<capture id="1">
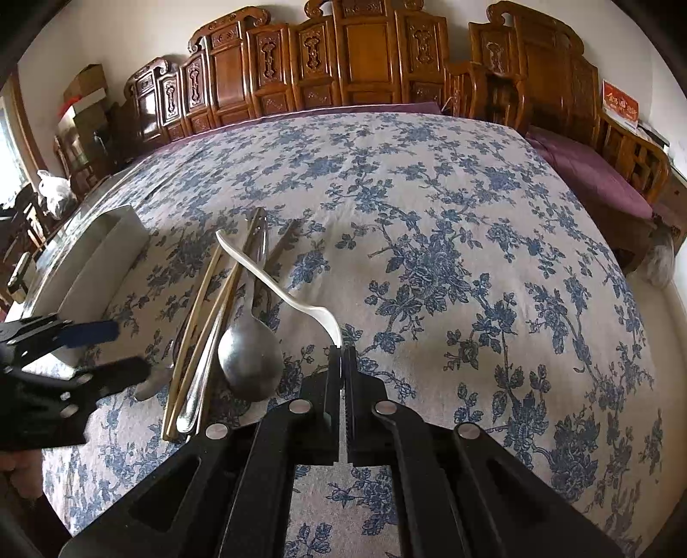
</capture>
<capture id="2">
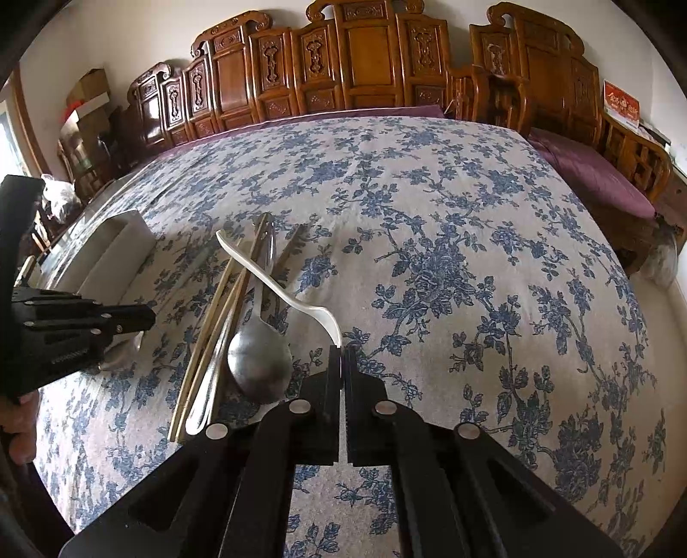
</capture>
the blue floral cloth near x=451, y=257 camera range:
0.20 m
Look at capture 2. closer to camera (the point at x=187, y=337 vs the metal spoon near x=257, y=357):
The metal spoon near x=257, y=357
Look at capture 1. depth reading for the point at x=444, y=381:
0.14 m
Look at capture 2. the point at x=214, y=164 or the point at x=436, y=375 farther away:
The point at x=214, y=164
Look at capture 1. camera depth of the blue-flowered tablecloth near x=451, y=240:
0.20 m
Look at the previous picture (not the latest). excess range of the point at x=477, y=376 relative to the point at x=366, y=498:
0.03 m
